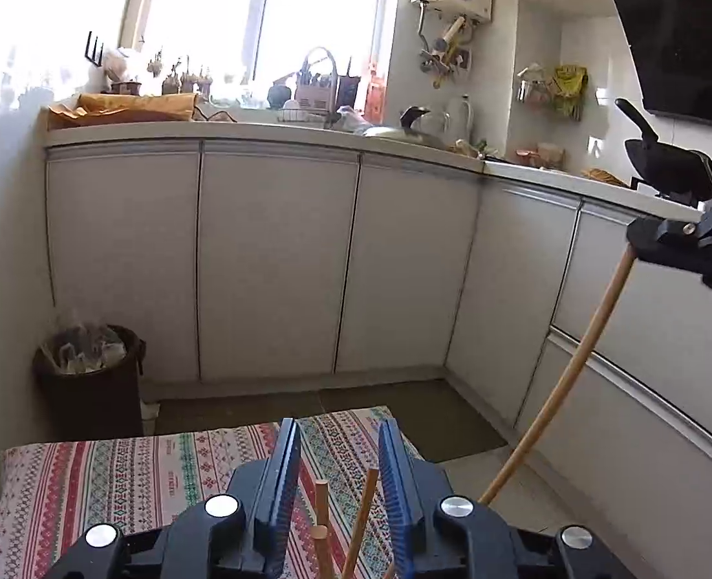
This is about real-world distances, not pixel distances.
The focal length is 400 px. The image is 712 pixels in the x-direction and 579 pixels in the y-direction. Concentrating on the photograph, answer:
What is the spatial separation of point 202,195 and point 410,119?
689 mm

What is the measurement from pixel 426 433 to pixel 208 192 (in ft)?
2.88

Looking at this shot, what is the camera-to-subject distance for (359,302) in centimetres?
113.9

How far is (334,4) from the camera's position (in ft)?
4.60

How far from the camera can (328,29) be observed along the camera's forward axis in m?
1.44

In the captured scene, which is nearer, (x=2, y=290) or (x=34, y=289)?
(x=2, y=290)

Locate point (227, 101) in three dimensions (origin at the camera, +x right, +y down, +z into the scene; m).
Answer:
(-0.477, -0.728, 1.351)

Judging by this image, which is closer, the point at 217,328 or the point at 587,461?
the point at 587,461

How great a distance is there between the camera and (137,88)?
1.18m

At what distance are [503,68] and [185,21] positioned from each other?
1272 millimetres

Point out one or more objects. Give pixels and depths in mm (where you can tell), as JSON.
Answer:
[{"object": "patterned tablecloth", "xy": [96, 491], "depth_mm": 365}, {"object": "long wooden chopstick", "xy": [572, 372]}, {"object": "cluttered counter", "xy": [314, 127]}, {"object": "dark bin", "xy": [88, 377], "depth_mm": 648}, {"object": "black wok", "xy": [671, 158]}]

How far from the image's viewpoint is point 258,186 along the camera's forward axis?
93.0 cm

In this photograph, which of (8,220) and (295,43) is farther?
(295,43)

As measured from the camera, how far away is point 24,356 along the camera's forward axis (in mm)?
615

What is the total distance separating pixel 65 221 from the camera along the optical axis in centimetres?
76.7

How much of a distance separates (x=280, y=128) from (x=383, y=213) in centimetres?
35.9

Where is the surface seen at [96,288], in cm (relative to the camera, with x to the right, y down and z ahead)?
(-64.7, -2.0, 84.7)

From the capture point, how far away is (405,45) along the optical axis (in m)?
1.44
